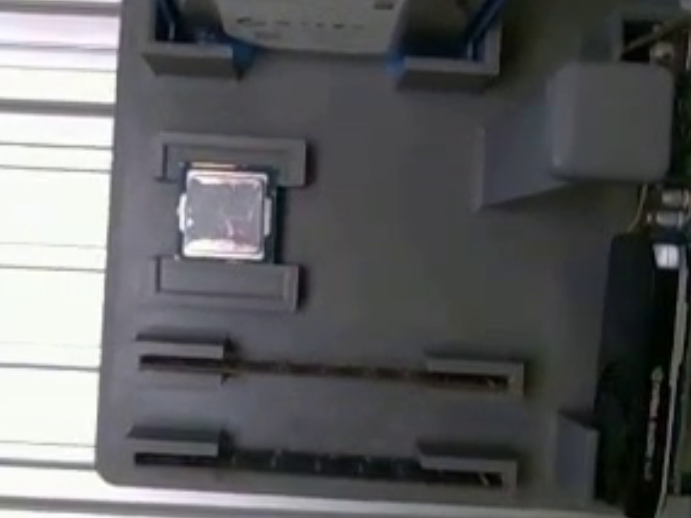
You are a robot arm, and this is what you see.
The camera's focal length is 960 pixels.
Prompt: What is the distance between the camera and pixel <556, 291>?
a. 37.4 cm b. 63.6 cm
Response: a. 37.4 cm

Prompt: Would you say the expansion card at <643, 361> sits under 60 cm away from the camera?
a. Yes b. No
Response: a. Yes

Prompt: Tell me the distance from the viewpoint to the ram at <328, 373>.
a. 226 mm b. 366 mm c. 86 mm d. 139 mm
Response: b. 366 mm

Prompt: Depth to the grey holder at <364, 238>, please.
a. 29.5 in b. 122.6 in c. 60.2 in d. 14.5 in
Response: d. 14.5 in

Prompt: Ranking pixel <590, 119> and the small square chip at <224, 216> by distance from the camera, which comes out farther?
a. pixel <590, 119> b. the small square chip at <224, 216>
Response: b. the small square chip at <224, 216>

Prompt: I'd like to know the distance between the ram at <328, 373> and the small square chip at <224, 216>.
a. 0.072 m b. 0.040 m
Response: a. 0.072 m

